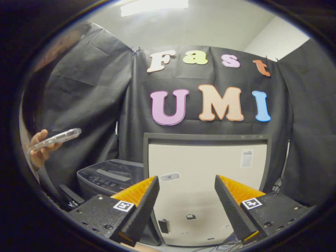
The estimated depth of the surface at (245, 169) from the camera is 22.1 cm.
The estimated depth of the surface at (238, 153) from the camera is 22.9 cm.
The estimated depth of the surface at (278, 148) from the camera is 57.4 cm.
The estimated depth of the surface at (192, 121) from the camera is 77.8 cm.
The estimated depth of the surface at (159, 109) from the camera is 85.4 cm.
The estimated depth of the surface at (234, 87) from the camera is 71.9 cm.
The actual distance between the surface at (278, 148) and the surface at (245, 169) is close to 76.6 cm.
